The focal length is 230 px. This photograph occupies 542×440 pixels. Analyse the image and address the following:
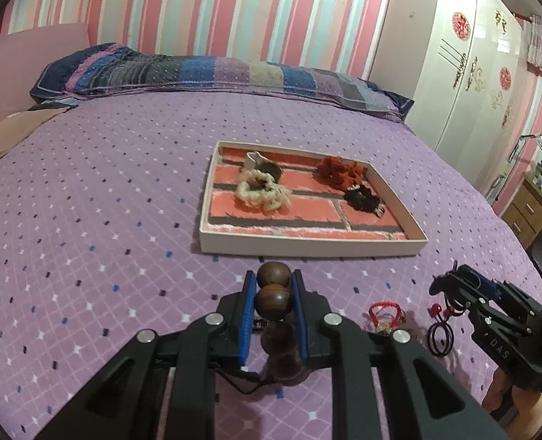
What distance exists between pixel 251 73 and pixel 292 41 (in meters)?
0.741

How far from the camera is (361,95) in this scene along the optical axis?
1088mm

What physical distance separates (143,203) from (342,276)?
0.950 ft

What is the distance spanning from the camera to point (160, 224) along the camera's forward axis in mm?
270

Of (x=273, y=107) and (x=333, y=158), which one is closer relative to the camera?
(x=333, y=158)

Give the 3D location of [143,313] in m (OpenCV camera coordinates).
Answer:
(-0.121, 0.089, 0.178)

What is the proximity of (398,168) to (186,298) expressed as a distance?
62.3 cm

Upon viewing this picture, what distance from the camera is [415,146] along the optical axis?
2.754ft

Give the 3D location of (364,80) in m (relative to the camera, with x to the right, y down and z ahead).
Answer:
(0.718, -1.065, 1.394)

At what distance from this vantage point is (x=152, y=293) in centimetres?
19.7

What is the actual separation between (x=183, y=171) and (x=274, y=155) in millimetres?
176

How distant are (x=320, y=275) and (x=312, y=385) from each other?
0.131 metres

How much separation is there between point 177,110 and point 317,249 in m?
0.628

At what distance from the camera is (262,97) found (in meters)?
0.893

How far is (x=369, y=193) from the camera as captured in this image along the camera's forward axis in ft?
1.287

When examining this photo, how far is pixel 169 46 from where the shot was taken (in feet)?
3.737

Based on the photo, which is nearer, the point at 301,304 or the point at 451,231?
the point at 301,304

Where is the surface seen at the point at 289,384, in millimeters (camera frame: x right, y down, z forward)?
(12, 113, 126)

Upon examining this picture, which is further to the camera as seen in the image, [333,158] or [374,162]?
[374,162]

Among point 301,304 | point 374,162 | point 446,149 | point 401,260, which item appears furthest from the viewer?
point 446,149

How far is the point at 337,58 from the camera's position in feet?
4.453

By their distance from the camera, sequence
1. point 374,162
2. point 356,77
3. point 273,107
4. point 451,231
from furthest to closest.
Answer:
point 356,77, point 273,107, point 374,162, point 451,231

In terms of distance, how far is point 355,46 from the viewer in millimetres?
1286
